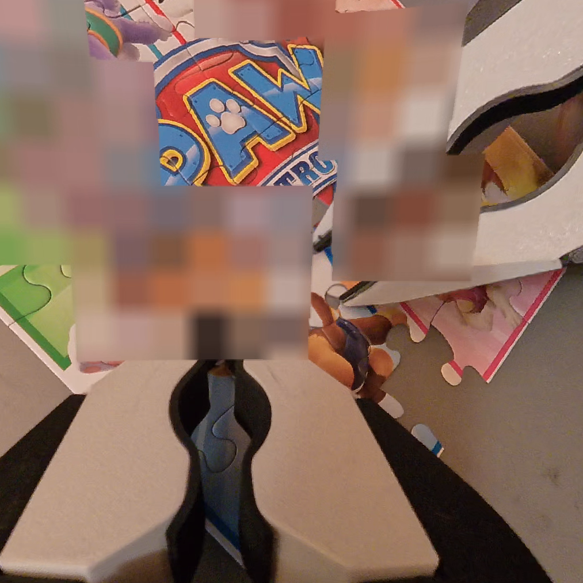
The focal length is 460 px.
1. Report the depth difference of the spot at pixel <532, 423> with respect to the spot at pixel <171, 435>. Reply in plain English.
The gap is 11.5cm.
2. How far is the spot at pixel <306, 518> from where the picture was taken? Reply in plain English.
It's about 6.8cm away.
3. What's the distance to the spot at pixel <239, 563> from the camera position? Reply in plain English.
I'd estimate 12.7cm.
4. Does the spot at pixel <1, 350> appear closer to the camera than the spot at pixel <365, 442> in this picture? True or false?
false
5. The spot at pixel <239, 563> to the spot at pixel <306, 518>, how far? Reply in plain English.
Best guess: 7.9cm.
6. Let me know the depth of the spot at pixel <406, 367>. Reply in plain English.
I'd say 17.9cm.
